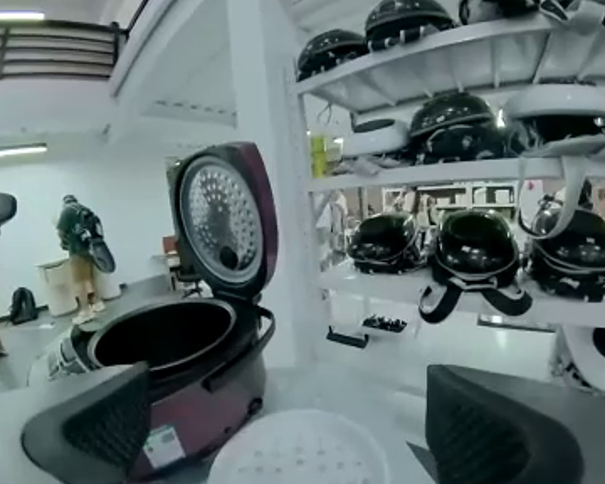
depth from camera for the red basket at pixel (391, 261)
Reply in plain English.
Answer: I can't answer that: there isn't a red basket in the photo.
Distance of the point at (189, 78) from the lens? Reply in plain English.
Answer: The photo places the point at (189, 78) at a depth of 2.415 m.
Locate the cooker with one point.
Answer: (177, 372)
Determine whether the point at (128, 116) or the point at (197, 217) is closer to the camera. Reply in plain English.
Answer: Of the point at (128, 116) and the point at (197, 217), nearest the camera position is the point at (197, 217).
